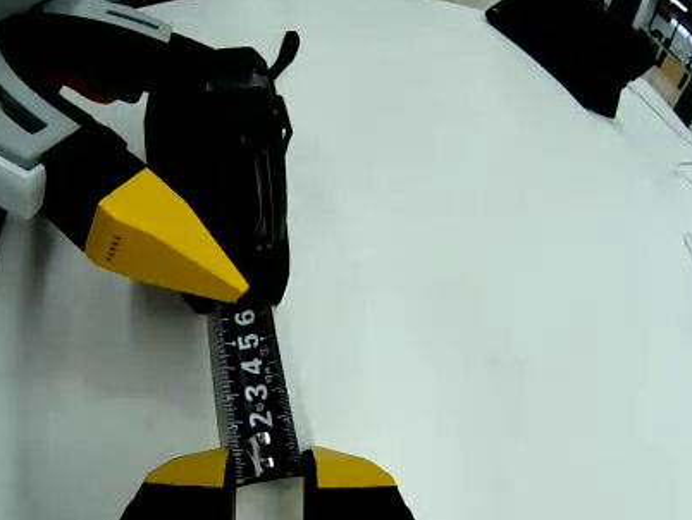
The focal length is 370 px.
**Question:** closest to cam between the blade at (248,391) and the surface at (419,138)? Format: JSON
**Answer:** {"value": "blade at (248,391)"}

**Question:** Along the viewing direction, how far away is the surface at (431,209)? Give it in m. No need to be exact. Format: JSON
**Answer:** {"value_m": 0.20}

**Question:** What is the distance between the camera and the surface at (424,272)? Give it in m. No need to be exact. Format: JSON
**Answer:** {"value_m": 0.17}

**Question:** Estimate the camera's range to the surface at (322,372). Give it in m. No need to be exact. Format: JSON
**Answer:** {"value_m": 0.14}

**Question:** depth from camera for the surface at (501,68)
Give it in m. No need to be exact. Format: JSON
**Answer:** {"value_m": 0.33}

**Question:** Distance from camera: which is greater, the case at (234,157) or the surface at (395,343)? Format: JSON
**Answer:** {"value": "surface at (395,343)"}

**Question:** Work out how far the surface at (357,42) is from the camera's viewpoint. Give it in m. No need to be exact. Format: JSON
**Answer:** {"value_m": 0.30}

